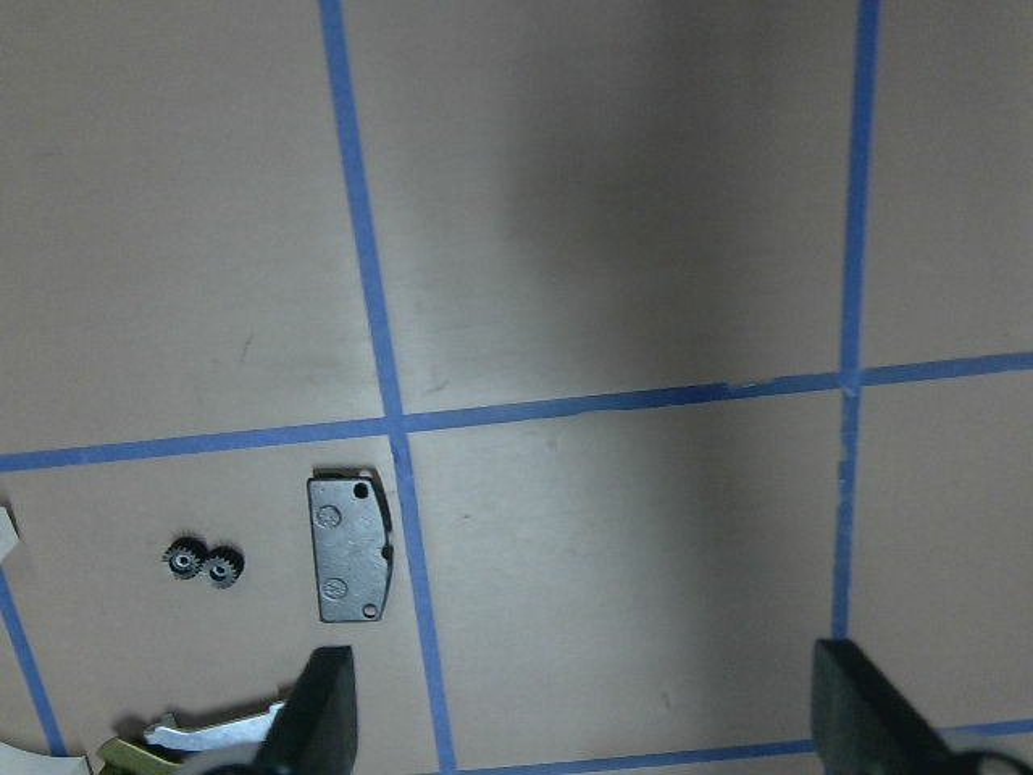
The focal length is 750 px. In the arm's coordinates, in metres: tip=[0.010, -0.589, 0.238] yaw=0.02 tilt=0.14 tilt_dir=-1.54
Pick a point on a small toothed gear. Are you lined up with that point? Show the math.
Small toothed gear: at (223, 565)
Spot straight below the gripper: (546, 383)
Offset right in the picture ≈ -0.180 m
Offset up in the picture ≈ -0.098 m
Picture right, in the arm's axes = (cos(yaw), sin(yaw)) = (cos(0.02), sin(0.02)) = (1.000, 0.020)
Picture up, in the arm's axes = (-sin(yaw), cos(yaw)) = (-0.020, 1.000)
Move = offset right × picture right + offset up × picture up = -0.180 × (1.000, 0.020) + (-0.098) × (-0.020, 1.000) = (-0.178, -0.102) m
Goal = tip + move = (0.010, -0.589) + (-0.178, -0.102) = (-0.168, -0.691) m
Length of the move = √((-0.178)² + (-0.102)²) = 0.205 m
Lined up (within 0.02 m)? 0.205 ≥ 0.02, so no
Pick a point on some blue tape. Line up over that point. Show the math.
Blue tape: at (8, 609)
Spot straight below the gripper: (546, 383)
Offset right in the picture ≈ -0.315 m
Offset up in the picture ≈ -0.131 m
Picture right, in the arm's axes = (cos(yaw), sin(yaw)) = (cos(0.02), sin(0.02)) = (1.000, 0.020)
Picture up, in the arm's axes = (-sin(yaw), cos(yaw)) = (-0.020, 1.000)
Move = offset right × picture right + offset up × picture up = -0.315 × (1.000, 0.020) + (-0.131) × (-0.020, 1.000) = (-0.312, -0.137) m
Goal = tip + move = (0.010, -0.589) + (-0.312, -0.137) = (-0.302, -0.726) m
Length of the move = √((-0.312)² + (-0.137)²) = 0.341 m
Lined up already (within 0.02 m)? 0.341 ≥ 0.02, so no
